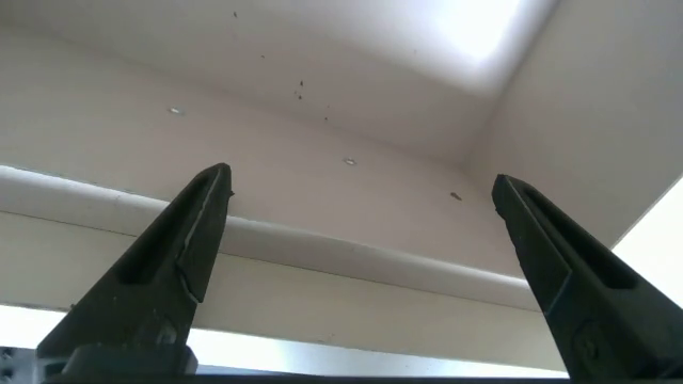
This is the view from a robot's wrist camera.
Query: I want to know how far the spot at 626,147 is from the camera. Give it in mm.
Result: 160
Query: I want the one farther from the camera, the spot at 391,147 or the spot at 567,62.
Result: spot at 391,147
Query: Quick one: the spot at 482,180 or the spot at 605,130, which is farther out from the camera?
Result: spot at 482,180
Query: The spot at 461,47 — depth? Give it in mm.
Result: 231
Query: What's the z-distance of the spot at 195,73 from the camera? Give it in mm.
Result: 209
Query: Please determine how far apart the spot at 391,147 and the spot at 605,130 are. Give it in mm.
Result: 128
